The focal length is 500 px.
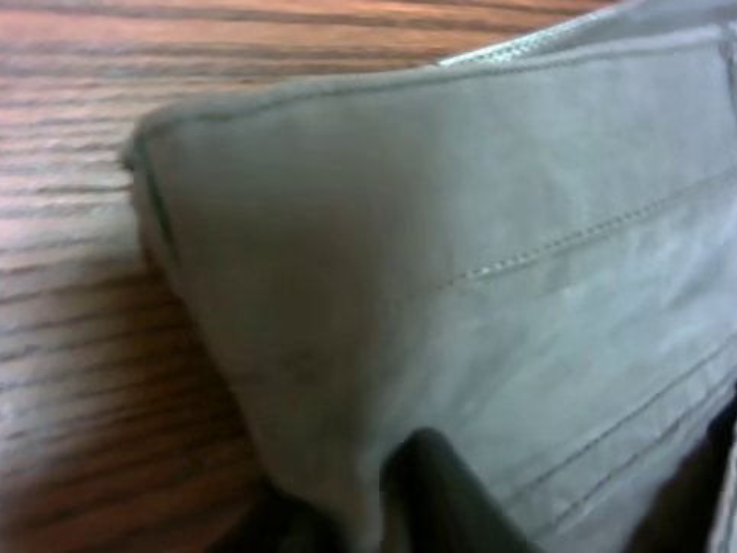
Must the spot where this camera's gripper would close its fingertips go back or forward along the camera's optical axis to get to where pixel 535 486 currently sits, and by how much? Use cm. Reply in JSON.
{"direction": "forward", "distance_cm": 2.2}

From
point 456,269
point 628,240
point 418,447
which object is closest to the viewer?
point 418,447

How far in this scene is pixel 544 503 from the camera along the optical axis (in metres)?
0.117

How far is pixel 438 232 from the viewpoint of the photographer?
0.356ft

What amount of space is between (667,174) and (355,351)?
107 mm

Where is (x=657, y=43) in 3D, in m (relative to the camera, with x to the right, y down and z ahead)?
(0.083, -0.067, 0.141)

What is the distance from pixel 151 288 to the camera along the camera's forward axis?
0.092m

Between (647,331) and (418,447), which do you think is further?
(647,331)

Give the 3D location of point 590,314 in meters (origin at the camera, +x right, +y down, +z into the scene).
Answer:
(0.057, 0.010, 0.127)

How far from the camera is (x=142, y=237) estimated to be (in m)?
0.091

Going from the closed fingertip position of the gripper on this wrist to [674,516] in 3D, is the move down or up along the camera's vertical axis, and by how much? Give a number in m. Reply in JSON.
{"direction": "down", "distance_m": 0.030}

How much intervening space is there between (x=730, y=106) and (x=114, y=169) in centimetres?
17.6

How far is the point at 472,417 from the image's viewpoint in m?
0.112

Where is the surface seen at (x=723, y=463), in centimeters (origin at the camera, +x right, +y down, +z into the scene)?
(10.3, 5.4, 14.2)

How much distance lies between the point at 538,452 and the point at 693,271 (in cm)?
7.6

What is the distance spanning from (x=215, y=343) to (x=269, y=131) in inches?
1.65

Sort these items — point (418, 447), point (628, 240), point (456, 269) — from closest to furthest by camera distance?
point (418, 447) < point (456, 269) < point (628, 240)

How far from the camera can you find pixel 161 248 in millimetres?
91

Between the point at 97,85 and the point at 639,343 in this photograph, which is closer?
the point at 97,85

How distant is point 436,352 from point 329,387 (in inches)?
0.97

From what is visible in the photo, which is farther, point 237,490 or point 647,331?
point 647,331

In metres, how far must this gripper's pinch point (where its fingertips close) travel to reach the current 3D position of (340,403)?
0.012

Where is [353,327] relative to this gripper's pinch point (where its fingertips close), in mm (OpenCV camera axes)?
(-4, -24, 7)

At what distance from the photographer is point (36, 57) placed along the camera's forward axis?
0.281 feet

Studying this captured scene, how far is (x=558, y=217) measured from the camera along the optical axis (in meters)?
0.123

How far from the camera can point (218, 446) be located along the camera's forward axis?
0.096 metres
